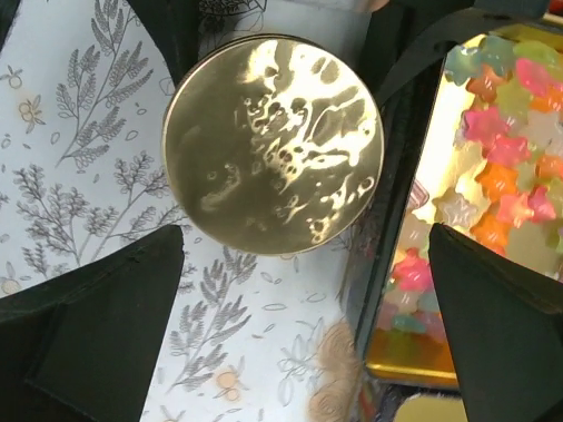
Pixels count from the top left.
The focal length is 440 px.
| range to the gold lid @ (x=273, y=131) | 158 mm |
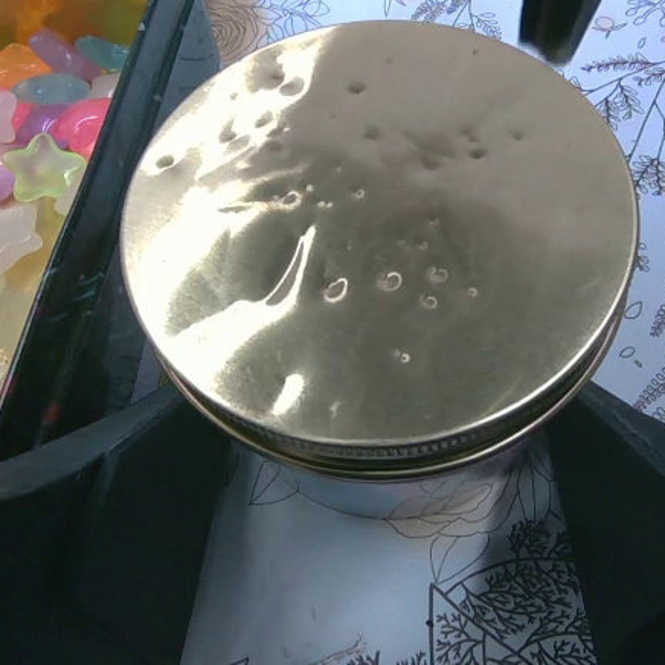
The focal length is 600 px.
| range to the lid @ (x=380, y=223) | 92 mm |
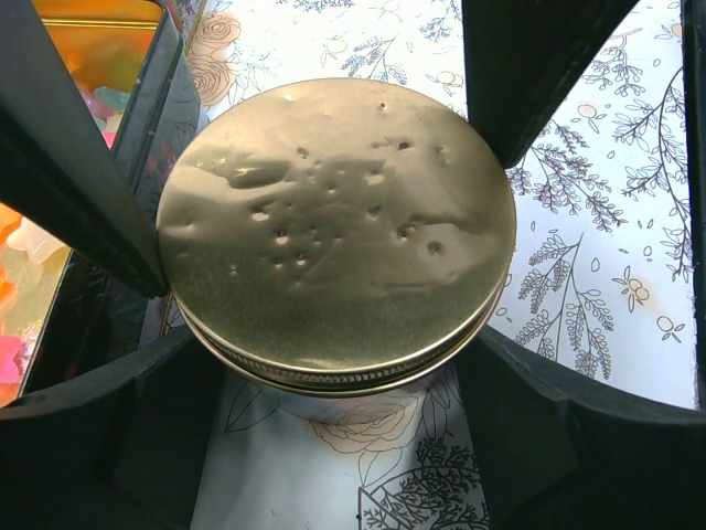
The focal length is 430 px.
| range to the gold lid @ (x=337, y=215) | 95 mm |
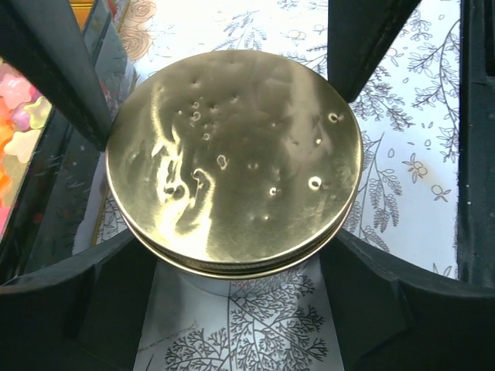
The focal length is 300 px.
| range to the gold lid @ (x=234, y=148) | 95 mm |
